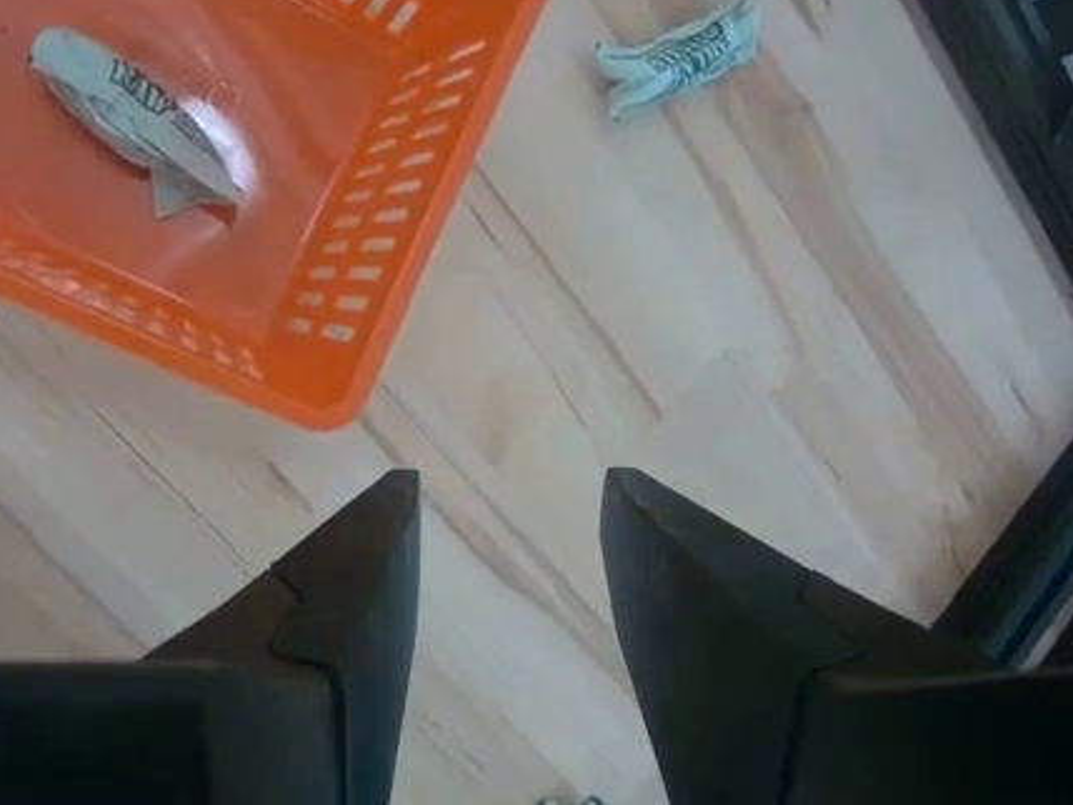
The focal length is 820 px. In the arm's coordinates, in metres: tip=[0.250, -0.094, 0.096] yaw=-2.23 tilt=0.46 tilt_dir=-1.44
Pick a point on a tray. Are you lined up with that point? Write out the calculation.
Tray: at (381, 181)
Going straight down, the gripper lands at: (336, 413)
Offset right in the image ≈ 0.005 m
Offset up in the image ≈ 0.057 m
Image right, in the arm's axes = (cos(yaw), sin(yaw)) = (cos(-2.23), sin(-2.23)) = (-0.612, -0.790)
Image up, in the arm's axes = (-sin(yaw), cos(yaw)) = (0.790, -0.612)
Move = offset right * image right + offset up * image up = 0.005 * (-0.612, -0.790) + 0.057 * (0.790, -0.612) = (0.042, -0.039) m
Goal = tip + move = (0.250, -0.094) + (0.042, -0.039) = (0.292, -0.133) m
Length of the move = sqrt(0.042^2 + (-0.039)^2) = 0.057 m
Lined up (within 0.02 m)? 0.057 >= 0.02, so no
